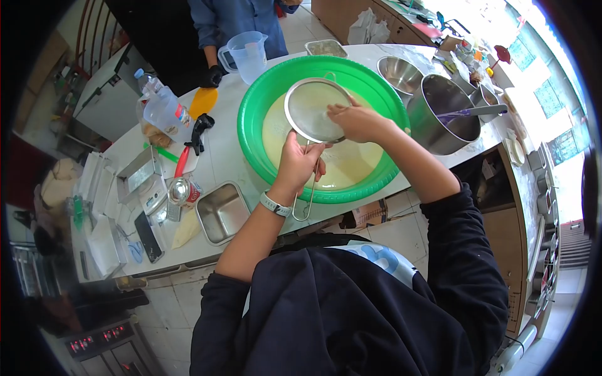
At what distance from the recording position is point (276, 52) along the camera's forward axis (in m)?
0.66

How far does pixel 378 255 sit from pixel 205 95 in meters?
0.69

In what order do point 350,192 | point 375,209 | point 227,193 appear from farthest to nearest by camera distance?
point 375,209, point 227,193, point 350,192

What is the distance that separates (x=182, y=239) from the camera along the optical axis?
45.5cm

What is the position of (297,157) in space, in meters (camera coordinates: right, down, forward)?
(-0.006, -0.055, 0.308)

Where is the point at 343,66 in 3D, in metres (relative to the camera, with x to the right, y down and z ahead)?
(0.112, -0.329, 0.425)

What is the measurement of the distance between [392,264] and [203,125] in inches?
23.27

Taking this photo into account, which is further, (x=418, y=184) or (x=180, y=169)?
(x=180, y=169)

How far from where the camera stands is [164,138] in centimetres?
49.2

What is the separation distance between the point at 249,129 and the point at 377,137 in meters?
0.27

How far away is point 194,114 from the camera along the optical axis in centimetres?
53.6

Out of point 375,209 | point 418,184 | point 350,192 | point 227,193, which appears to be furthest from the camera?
point 375,209

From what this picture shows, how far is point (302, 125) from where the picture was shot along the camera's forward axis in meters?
0.38

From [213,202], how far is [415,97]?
58.3 centimetres

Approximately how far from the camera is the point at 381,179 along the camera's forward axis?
353 millimetres

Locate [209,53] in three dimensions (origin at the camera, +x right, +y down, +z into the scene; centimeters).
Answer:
(-34.4, -51.7, 52.6)

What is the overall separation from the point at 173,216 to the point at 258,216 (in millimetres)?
355

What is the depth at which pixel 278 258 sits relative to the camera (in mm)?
275

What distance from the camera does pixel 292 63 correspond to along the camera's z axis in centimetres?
41.4

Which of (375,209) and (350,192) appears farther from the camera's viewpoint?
(375,209)

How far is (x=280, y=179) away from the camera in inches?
12.39

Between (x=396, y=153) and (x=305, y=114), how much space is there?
212mm
